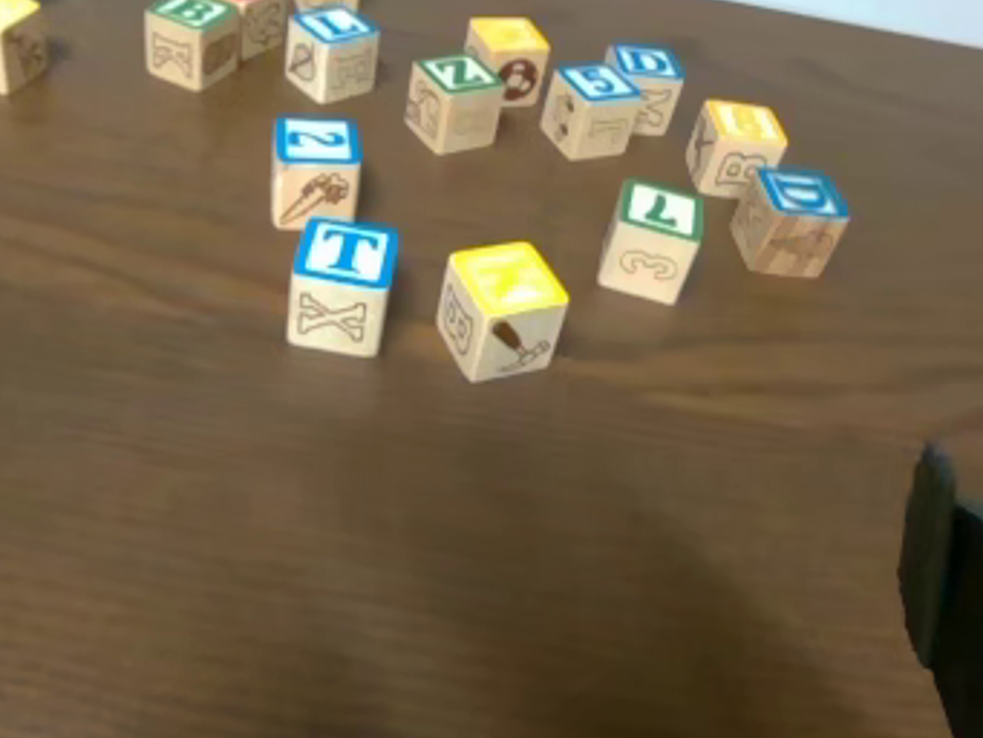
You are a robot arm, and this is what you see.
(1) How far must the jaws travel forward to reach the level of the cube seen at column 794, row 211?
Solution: 9.9 inches.
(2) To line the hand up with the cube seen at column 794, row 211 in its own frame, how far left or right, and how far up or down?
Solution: Right 5.3 inches; down 2.3 inches.
